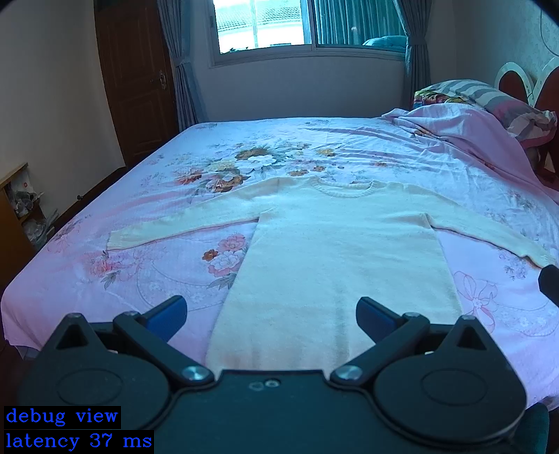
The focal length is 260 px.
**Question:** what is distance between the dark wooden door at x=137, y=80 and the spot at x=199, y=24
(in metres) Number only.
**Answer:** 0.83

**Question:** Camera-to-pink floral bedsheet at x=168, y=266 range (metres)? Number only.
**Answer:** 0.48

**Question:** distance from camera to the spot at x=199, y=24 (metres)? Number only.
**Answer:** 1.60

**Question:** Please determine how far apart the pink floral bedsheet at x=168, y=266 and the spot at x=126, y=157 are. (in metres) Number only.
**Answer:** 2.64

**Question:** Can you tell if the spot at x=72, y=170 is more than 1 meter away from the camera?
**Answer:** Yes.

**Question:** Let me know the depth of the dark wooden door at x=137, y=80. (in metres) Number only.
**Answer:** 1.95

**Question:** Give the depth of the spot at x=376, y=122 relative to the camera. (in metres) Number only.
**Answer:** 1.19

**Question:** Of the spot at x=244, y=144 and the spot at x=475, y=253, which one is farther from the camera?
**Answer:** spot at x=244, y=144

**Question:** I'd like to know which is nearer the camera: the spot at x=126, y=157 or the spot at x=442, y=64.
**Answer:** spot at x=442, y=64

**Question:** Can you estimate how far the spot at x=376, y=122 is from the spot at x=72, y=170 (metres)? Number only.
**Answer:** 2.61

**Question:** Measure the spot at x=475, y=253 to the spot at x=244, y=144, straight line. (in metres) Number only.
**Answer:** 0.92

